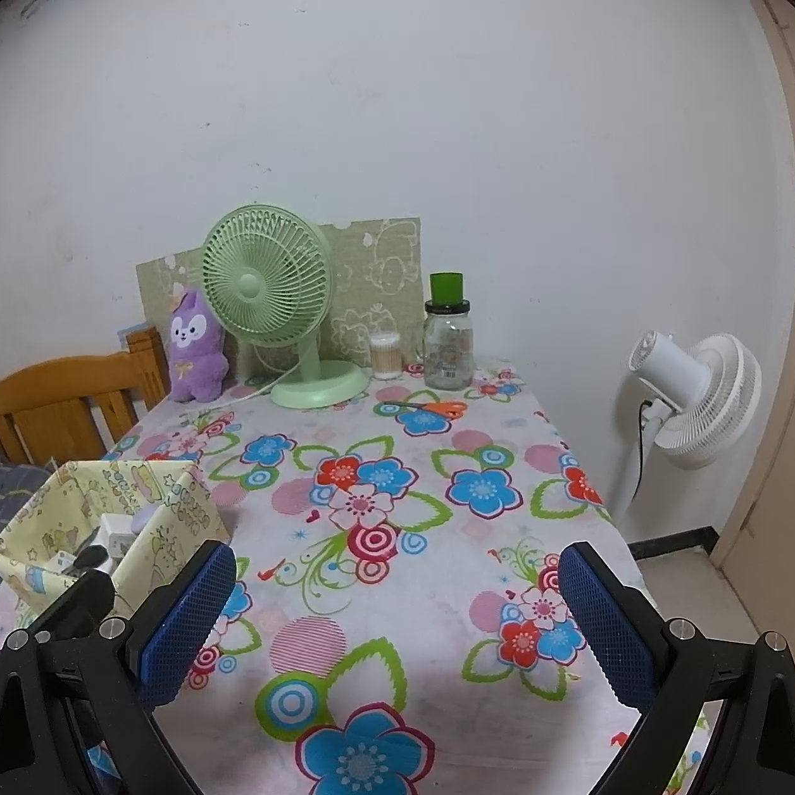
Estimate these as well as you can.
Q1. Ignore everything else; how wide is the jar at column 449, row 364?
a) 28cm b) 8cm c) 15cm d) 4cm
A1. b

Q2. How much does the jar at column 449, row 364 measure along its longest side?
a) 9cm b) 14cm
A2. b

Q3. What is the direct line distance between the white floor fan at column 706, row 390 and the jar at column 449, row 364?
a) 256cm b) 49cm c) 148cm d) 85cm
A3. b

